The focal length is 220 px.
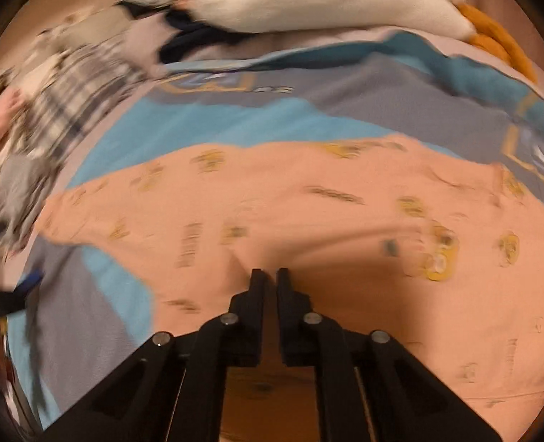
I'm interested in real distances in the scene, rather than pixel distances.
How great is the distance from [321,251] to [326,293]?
2.4 centimetres

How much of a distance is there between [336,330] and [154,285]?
0.394 feet

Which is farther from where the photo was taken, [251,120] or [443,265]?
[251,120]

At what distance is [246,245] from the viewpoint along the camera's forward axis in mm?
132

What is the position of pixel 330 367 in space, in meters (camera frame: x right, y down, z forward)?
(0.017, 0.043, 0.053)

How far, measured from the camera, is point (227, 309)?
113 mm

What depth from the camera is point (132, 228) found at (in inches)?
6.42

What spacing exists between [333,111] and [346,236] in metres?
0.144

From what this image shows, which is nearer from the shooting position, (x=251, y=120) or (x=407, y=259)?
(x=407, y=259)

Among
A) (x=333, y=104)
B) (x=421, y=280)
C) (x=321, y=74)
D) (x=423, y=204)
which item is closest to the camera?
(x=421, y=280)

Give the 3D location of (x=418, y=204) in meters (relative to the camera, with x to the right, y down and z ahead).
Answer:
(0.099, -0.012, 0.125)

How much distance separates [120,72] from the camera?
1.524 feet

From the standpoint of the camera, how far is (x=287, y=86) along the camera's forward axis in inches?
10.34

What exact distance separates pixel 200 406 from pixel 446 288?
0.435 ft

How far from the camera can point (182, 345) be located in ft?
0.219

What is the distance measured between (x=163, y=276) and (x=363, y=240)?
129mm

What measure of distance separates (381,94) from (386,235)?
0.193 meters

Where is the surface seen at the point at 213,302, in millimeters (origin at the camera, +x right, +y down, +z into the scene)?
(-33, 46, 116)

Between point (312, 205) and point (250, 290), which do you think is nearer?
point (250, 290)

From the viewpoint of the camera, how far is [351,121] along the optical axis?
19.0 cm

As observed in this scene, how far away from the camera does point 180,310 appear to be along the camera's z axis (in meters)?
0.116

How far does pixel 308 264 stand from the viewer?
0.119 m

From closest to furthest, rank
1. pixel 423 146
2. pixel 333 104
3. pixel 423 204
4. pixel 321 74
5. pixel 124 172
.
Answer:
pixel 423 204, pixel 423 146, pixel 333 104, pixel 124 172, pixel 321 74
